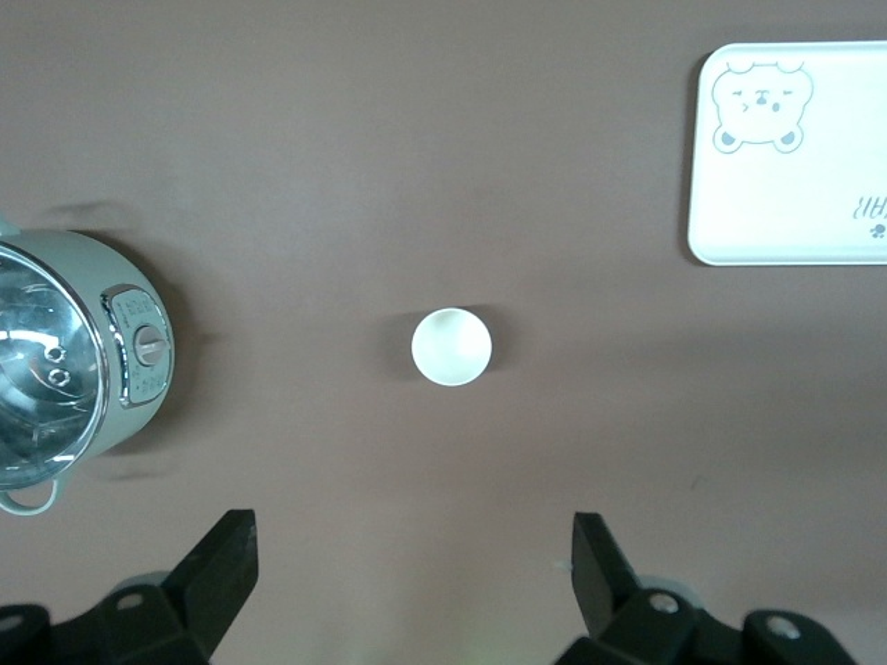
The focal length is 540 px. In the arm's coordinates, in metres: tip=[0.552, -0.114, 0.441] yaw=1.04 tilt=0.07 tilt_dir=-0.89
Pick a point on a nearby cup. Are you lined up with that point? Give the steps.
Nearby cup: pixel (451, 348)
Going straight down, the gripper lands at: (446, 346)
Gap right in the image ≈ 0.005 m
Gap up in the image ≈ -0.002 m
Image right, in the arm's axes = (cos(yaw), sin(yaw)) = (cos(1.04), sin(1.04)) = (0.506, 0.862)
Image up, in the arm's axes = (-sin(yaw), cos(yaw)) = (-0.862, 0.506)
Move = gap right × image right + gap up × image up = 0.005 × (0.506, 0.862) + (-0.002) × (-0.862, 0.506) = (0.004, 0.003) m
Goal = tip + move = (0.552, -0.114) + (0.004, 0.003) = (0.556, -0.111) m
Distance to move = √(0.004² + 0.003²) = 0.005 m
Lined up (within 0.02 m)? 0.005 < 0.02, so yes
